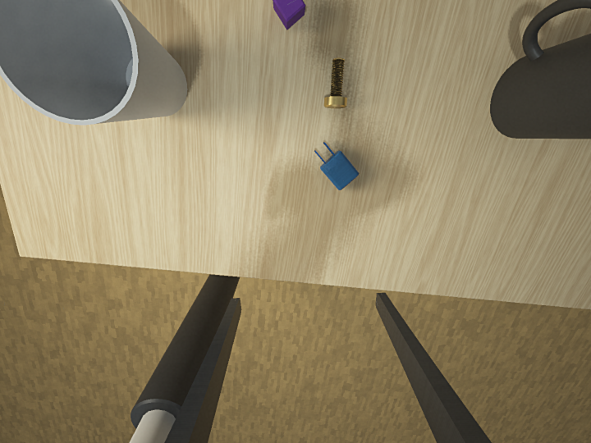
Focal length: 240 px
Q1. Determine whether point (583, 313) is positioned at a distance of less than 90 in from the camera. Reply YES or NO.
A1. YES

Q2. What's the z-distance of the charger at (338, 169) from the camera (inches)? No need to be exact. Reply in plain English.
A2. The camera's distance to the charger at (338, 169) comes out to 10 in.

Q3. does the bolt at (336, 86) sit further than 20 in away from the lens
Reply YES or NO.
A3. NO

Q4. What's the depth of the cup at (87, 61) in this frame (inches)? No need to be exact. Reply in plain English.
A4. The cup at (87, 61) lies at roughly 8 in from the camera.

Q5. Tell me if the block at (289, 11) is beyond 12 in from the camera. Reply YES or NO.
A5. NO

Q6. For this image, determine the depth of the mug at (547, 85). (in inches) No need to be exact. Reply in plain English.
A6. From the look of it, the mug at (547, 85) is 8 in from the camera.

Q7. Which is at less depth: point (450, 217) or point (213, 46)? Reply in plain English.
A7. Of point (213, 46) and point (450, 217), the one nearer the lens is point (213, 46).

